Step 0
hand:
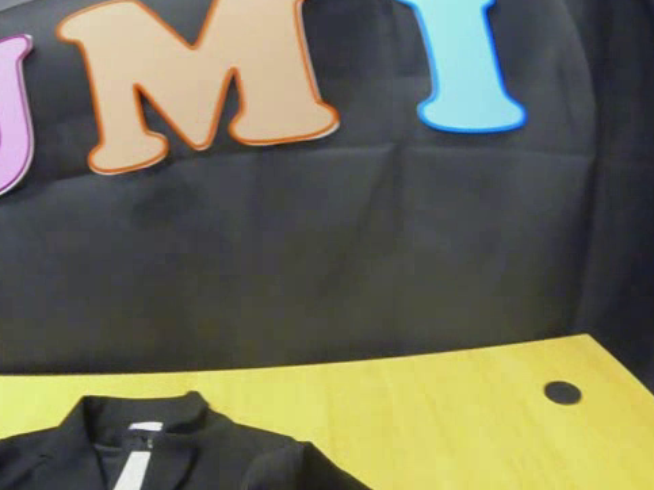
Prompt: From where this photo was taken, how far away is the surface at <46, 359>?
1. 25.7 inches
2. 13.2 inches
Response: 1.

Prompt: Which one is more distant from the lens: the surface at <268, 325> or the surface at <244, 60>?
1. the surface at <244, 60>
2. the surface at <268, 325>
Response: 2.

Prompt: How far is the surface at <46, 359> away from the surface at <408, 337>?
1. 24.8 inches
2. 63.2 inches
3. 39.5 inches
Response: 1.

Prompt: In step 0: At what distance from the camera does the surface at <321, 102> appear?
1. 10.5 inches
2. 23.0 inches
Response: 2.

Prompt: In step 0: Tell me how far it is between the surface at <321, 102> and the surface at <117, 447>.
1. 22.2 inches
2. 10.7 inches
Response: 1.

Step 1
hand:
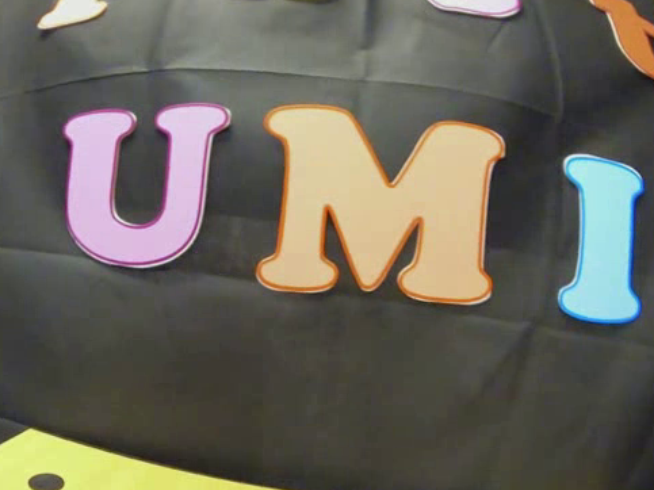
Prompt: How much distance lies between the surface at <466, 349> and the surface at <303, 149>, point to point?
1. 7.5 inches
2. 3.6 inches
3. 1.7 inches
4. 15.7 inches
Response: 4.

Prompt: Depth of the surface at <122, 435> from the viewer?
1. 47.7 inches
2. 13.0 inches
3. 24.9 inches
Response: 3.

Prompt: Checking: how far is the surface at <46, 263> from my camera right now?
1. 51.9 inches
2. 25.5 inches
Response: 2.

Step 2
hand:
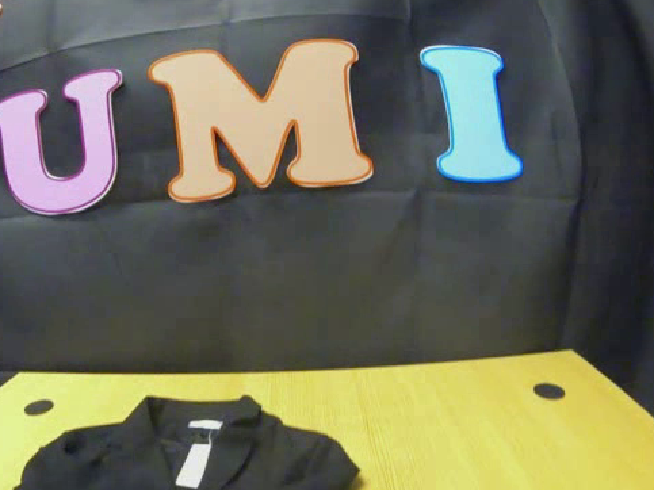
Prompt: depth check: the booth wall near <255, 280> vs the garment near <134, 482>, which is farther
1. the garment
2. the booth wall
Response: 2.

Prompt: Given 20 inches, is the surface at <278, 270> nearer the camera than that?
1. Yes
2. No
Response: 2.

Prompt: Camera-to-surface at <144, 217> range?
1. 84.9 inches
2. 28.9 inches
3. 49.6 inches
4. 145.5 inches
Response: 2.

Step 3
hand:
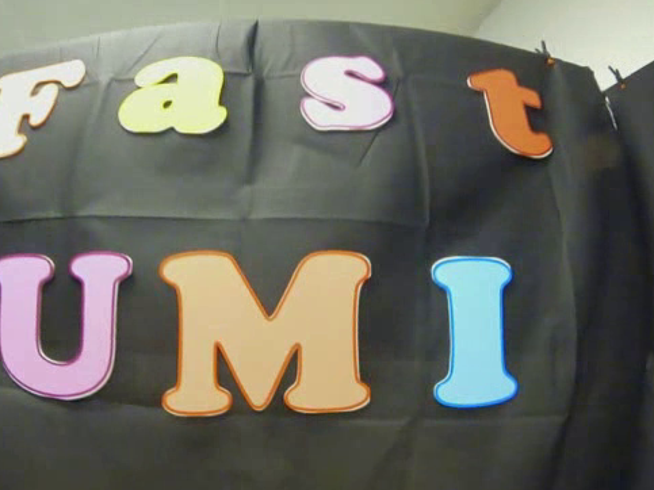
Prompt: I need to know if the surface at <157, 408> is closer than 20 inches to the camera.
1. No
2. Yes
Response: 1.

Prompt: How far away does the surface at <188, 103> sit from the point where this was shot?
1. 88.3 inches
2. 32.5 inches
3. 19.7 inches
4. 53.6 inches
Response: 2.

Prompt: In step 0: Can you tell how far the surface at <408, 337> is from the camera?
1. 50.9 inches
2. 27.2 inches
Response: 2.

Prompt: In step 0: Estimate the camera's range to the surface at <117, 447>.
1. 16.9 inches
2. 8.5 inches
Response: 1.

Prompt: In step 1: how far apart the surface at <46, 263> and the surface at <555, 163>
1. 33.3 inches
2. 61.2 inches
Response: 1.

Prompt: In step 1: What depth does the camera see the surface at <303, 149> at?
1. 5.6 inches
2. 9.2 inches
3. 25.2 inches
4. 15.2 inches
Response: 3.

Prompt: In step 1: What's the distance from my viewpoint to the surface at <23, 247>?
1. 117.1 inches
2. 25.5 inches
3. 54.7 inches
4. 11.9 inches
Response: 2.

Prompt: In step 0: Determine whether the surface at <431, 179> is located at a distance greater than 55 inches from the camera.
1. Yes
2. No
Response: 2.

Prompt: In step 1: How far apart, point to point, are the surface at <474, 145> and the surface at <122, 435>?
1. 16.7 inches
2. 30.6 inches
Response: 2.

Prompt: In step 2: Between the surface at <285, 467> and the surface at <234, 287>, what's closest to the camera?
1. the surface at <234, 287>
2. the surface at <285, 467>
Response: 2.

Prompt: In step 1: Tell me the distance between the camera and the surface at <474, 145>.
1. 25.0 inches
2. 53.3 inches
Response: 1.

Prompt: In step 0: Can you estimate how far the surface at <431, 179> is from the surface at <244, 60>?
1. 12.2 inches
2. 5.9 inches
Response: 1.

